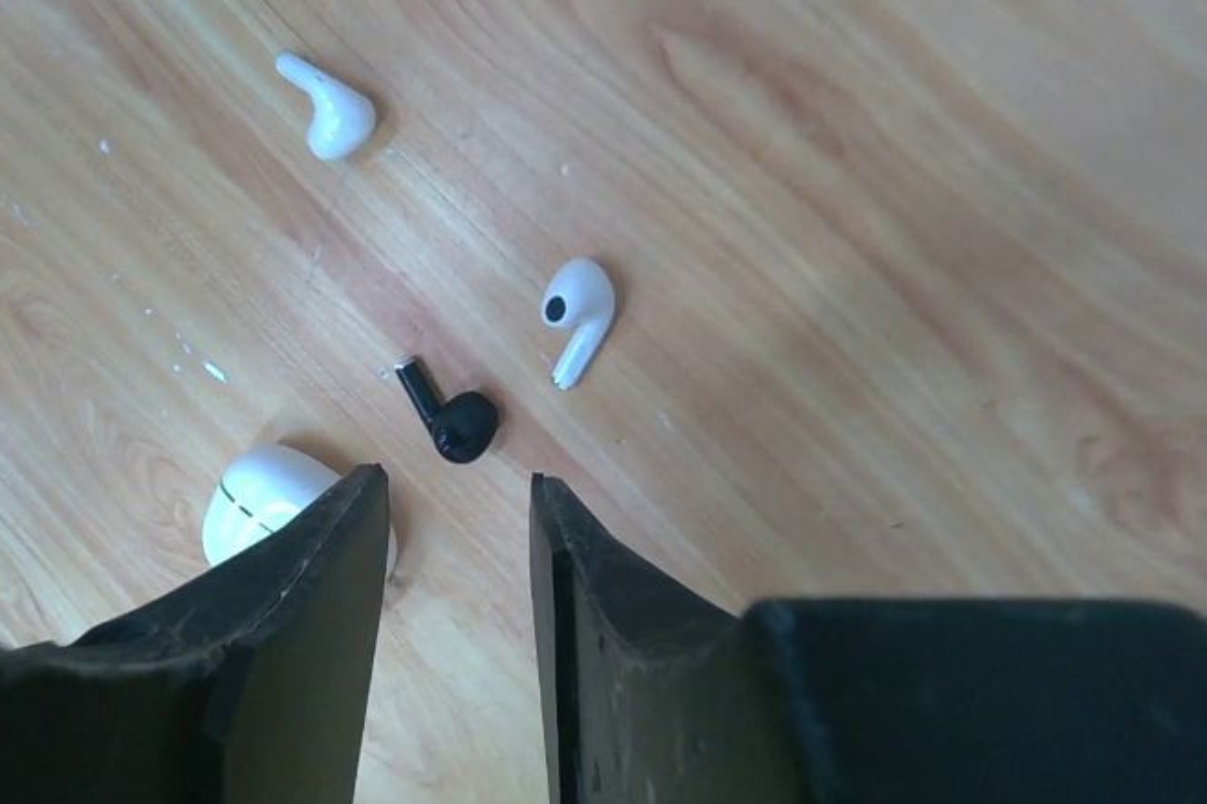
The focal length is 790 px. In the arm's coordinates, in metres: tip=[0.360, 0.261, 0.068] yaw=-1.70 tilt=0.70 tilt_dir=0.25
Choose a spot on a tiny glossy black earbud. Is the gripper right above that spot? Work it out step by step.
Tiny glossy black earbud: pixel (458, 422)
Spot straight below the gripper: (530, 414)
Offset right in the picture ≈ -0.016 m
Offset up in the picture ≈ -0.001 m
Picture right, in the arm's axes = (cos(yaw), sin(yaw)) = (cos(-1.70), sin(-1.70)) = (-0.129, -0.992)
Picture up, in the arm's axes = (-sin(yaw), cos(yaw)) = (0.992, -0.129)
Move = offset right * picture right + offset up * picture up = -0.016 * (-0.129, -0.992) + (-0.001) * (0.992, -0.129) = (0.001, 0.016) m
New position = tip + move = (0.360, 0.261) + (0.001, 0.016) = (0.361, 0.277) m
Length of the move = sqrt(0.001^2 + 0.016^2) = 0.016 m
Lined up (within 0.02 m)? 0.016 < 0.02, so yes
